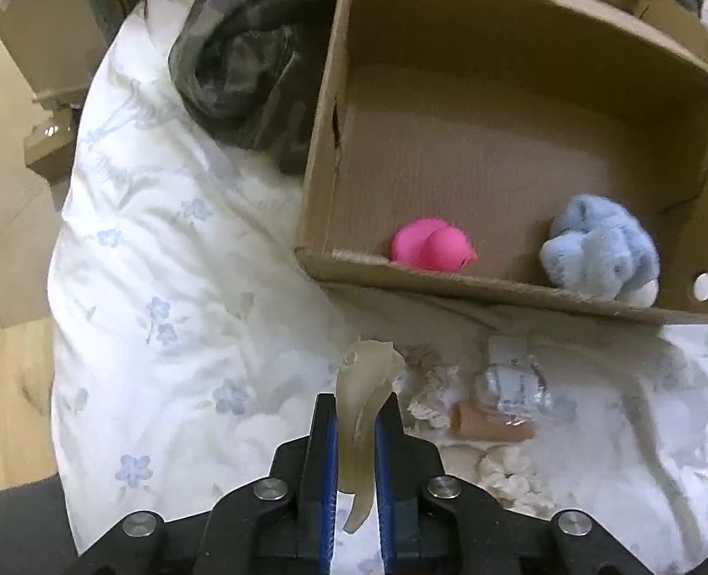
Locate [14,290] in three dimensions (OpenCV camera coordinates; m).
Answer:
(-0.768, 0.003, 0.742)

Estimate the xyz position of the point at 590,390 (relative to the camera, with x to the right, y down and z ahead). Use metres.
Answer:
(0.162, 0.070, 0.253)

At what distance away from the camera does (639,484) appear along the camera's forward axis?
227 mm

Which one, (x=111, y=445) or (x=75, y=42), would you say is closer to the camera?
(x=111, y=445)

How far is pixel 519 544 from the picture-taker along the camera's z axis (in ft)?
0.206

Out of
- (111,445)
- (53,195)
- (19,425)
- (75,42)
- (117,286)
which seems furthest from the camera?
(53,195)

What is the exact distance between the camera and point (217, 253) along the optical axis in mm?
267

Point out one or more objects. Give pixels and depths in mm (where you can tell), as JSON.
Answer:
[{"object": "tan tube", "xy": [488, 423], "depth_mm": 235}, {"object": "floral duvet", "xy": [166, 266], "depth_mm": 266}, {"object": "dark green garment", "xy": [249, 51], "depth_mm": 282}, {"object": "pink soft toy", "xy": [432, 243], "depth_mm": 248}, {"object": "crumpled clear wrapper", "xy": [512, 387]}]

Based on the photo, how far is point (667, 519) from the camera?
0.213m

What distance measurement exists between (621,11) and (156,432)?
0.551 meters

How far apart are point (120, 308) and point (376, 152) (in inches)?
8.11

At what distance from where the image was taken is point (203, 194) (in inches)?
11.12

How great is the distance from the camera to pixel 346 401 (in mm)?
114

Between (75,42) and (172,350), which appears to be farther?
(75,42)

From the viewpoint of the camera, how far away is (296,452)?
0.094 meters

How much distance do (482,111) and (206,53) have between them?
215 mm

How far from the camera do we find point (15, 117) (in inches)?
36.44

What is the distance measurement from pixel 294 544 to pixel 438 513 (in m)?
0.028
